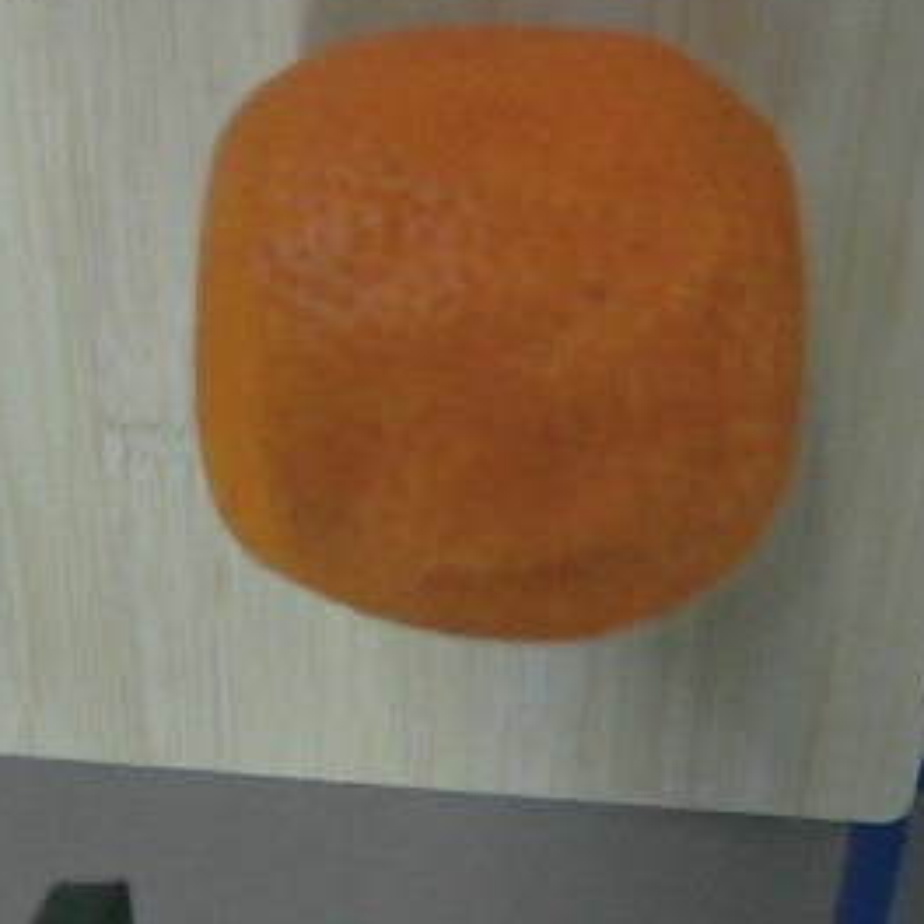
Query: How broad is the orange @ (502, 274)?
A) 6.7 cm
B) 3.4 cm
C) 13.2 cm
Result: A
